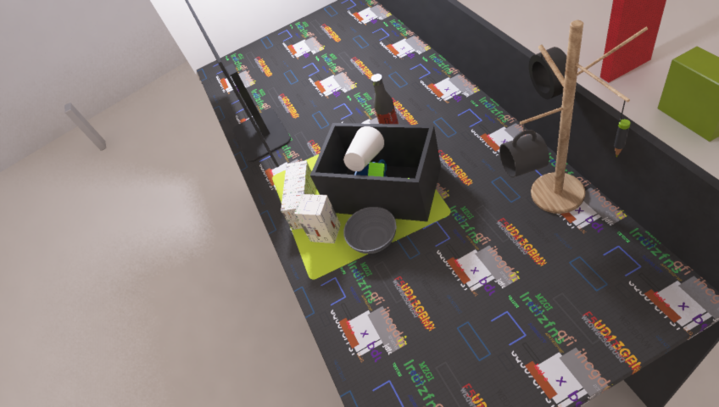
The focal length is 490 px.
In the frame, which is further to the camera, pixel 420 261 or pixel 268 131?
pixel 268 131

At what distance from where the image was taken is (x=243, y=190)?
9.035 feet

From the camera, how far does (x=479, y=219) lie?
4.258 ft

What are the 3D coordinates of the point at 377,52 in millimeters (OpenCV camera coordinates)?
(70, -576, 1864)

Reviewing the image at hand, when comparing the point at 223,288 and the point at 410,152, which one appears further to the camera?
the point at 223,288

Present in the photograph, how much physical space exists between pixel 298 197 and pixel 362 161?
22.8 centimetres

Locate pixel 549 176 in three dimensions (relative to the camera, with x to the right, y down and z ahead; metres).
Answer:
(0.512, -0.072, 1.309)

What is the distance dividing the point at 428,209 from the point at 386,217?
118 mm

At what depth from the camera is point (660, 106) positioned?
2.362 m

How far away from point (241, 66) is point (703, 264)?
173.5 centimetres

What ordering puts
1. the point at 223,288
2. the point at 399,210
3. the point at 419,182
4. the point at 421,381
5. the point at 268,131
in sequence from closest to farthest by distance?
the point at 421,381
the point at 419,182
the point at 399,210
the point at 268,131
the point at 223,288

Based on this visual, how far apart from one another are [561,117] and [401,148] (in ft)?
1.536

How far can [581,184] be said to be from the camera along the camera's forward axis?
127.0cm

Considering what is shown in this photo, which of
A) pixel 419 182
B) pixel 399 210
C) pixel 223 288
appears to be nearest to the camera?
pixel 419 182

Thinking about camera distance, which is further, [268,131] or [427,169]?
[268,131]

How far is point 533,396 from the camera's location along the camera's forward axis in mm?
1005

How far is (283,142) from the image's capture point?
1663 mm

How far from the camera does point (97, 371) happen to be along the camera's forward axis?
2257 mm

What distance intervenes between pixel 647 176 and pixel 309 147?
0.984 meters

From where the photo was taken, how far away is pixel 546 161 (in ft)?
3.610

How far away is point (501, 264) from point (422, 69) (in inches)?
32.93

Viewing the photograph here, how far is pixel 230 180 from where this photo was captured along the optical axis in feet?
9.295

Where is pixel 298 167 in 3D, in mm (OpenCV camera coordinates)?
(-183, -107, 1448)
